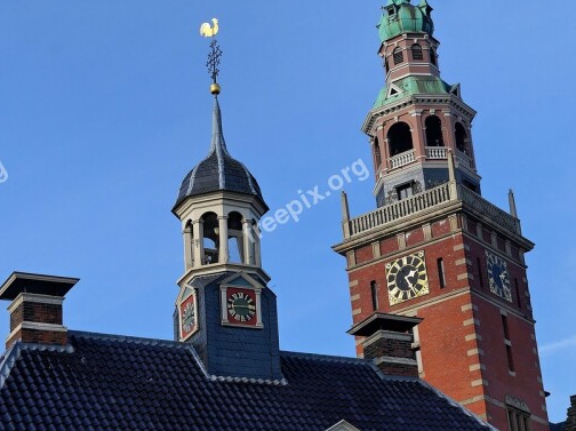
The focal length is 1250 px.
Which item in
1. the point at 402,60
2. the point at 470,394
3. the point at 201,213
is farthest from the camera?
the point at 402,60

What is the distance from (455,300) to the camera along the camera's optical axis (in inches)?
2262

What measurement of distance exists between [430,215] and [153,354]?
33471 mm

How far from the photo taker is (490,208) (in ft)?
202

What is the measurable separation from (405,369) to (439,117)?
3526cm

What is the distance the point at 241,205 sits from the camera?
3078cm

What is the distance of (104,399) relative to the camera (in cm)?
2553

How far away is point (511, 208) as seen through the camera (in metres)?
64.0

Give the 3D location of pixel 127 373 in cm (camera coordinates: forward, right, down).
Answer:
(2674, -343, 338)

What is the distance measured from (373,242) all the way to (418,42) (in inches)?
507

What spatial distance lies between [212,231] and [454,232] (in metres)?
29.3

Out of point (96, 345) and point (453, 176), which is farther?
point (453, 176)

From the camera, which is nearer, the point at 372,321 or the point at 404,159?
the point at 372,321

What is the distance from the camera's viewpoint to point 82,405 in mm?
25132

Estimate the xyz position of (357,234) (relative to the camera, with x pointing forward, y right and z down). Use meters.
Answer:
(61.91, 3.44, 0.97)

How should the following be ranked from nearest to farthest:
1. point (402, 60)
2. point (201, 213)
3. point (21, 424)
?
point (21, 424) → point (201, 213) → point (402, 60)

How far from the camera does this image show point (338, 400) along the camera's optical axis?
28423 mm

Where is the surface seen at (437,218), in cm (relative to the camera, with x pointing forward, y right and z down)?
(5959, 716, 16)

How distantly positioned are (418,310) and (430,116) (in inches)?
450

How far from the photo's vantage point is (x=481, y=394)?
180 ft

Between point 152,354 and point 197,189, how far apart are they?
193 inches

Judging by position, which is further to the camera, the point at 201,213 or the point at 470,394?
the point at 470,394

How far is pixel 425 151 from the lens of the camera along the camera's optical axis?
208ft
